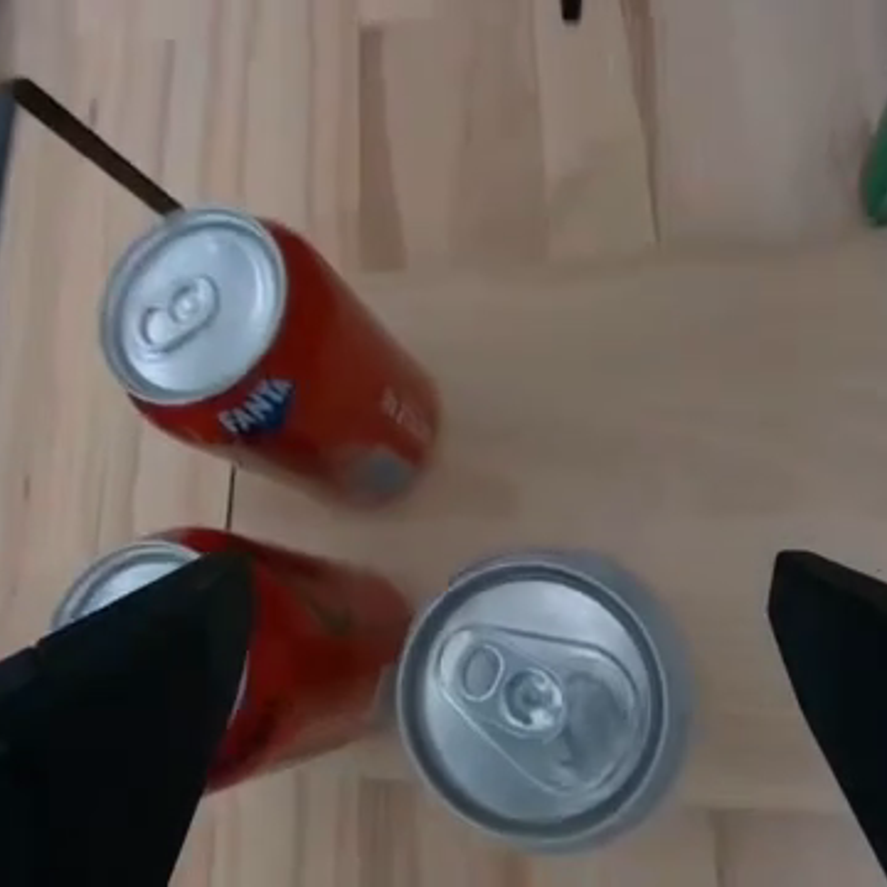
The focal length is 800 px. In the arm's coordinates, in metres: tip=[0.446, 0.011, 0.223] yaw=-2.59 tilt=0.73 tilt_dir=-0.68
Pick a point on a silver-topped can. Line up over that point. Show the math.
Silver-topped can: pixel (535, 698)
Going straight down, the gripper lands at: (572, 628)
Offset right in the picture ~ -0.008 m
Offset up in the picture ~ -0.013 m
Picture right, in the arm's axes = (cos(yaw), sin(yaw)) = (cos(-2.59), sin(-2.59)) = (-0.852, -0.524)
Picture up, in the arm's axes = (-sin(yaw), cos(yaw)) = (0.524, -0.852)
Move = offset right * picture right + offset up * picture up = -0.008 * (-0.852, -0.524) + (-0.013) * (0.524, -0.852) = (0.000, 0.015) m
Target = tip + move = (0.446, 0.011) + (0.000, 0.015) = (0.446, 0.026) m
Length of the move = sqrt(0.000**2 + 0.015**2) = 0.015 m
Lined up to begin with (within 0.02 m)? 0.015 < 0.02, so yes
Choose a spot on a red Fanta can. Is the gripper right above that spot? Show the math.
Red Fanta can: pixel (259, 358)
Going straight down, the gripper lands at: (572, 628)
Offset right in the picture ~ -0.069 m
Offset up in the picture ~ 0.062 m
Picture right, in the arm's axes = (cos(yaw), sin(yaw)) = (cos(-2.59), sin(-2.59)) = (-0.852, -0.524)
Picture up, in the arm's axes = (-sin(yaw), cos(yaw)) = (0.524, -0.852)
Move = offset right * picture right + offset up * picture up = -0.069 * (-0.852, -0.524) + 0.062 * (0.524, -0.852) = (0.091, -0.017) m
Target = tip + move = (0.446, 0.011) + (0.091, -0.017) = (0.537, -0.006) m
Length of the move = sqrt(0.091**2 + (-0.017)**2) = 0.093 m
Lined up (within 0.02 m)? 0.093 >= 0.02, so no
